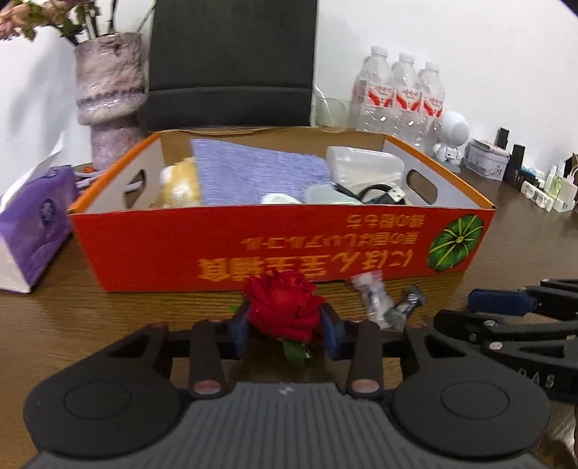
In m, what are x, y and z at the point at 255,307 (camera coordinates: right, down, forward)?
(-0.016, 0.034, 0.136)

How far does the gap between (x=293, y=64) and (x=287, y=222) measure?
0.298m

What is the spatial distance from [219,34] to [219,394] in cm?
41.9

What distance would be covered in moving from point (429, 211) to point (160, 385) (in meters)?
0.179

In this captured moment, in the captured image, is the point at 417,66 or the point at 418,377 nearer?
the point at 418,377

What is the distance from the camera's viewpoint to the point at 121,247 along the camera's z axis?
0.485 ft

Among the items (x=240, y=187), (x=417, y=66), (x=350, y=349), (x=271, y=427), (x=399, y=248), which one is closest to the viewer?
(x=271, y=427)

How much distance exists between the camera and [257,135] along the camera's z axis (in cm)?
33.1

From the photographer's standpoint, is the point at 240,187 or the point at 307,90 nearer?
the point at 240,187

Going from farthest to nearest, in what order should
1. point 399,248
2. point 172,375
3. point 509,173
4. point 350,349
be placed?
point 509,173
point 399,248
point 172,375
point 350,349

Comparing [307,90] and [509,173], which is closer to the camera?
[307,90]

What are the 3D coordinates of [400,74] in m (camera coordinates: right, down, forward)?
(0.218, -0.325, 0.414)

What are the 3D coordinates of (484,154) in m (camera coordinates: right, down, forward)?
(0.471, -0.208, 0.491)

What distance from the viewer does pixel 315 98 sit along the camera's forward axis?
0.451 meters

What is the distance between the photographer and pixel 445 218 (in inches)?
6.74

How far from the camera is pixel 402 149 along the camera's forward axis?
1.049 feet

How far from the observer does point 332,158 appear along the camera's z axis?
0.269 metres

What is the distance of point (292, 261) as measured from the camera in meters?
0.175

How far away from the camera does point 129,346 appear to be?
0.076 metres

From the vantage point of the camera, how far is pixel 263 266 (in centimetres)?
17.4

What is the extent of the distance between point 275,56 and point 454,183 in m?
0.292

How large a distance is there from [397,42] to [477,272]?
18.42 inches

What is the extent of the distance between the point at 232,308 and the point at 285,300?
2.09 inches
